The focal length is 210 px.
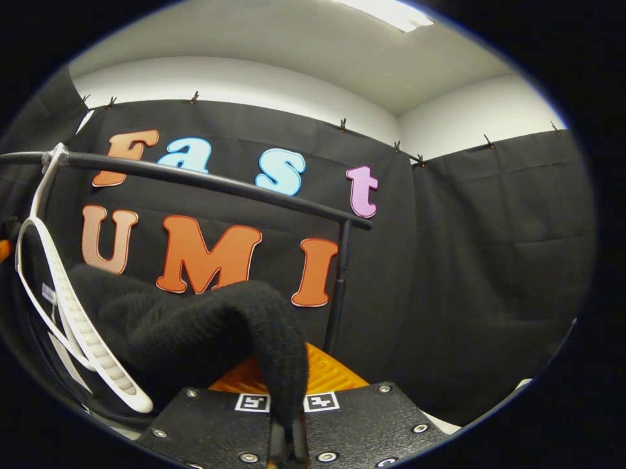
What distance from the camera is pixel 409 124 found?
1.610 meters

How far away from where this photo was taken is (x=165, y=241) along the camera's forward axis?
0.664 metres

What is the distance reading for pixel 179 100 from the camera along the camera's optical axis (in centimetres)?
68.1

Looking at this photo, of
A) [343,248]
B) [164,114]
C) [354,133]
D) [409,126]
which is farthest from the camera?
[409,126]

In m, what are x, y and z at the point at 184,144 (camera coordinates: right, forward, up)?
(-0.531, 0.689, 0.450)

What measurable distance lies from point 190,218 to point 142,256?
274 mm

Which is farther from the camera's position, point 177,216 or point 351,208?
point 351,208

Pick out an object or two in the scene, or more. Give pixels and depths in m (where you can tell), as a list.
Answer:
- white hanger [77, 326]
- upright post [338, 286]: 0.294 m
- black rail [202, 182]: 0.184 m

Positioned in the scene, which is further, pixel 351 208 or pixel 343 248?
pixel 351 208

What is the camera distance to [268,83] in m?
1.118

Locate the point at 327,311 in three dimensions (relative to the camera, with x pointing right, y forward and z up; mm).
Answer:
(69, 814, -358)

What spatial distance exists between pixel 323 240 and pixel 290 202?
2.056 ft

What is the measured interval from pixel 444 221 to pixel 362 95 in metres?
1.653

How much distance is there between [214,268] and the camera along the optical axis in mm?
714

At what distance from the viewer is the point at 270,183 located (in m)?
0.797

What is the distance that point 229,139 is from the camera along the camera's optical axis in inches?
29.91

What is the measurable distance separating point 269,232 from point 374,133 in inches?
56.40

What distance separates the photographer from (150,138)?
2.043ft
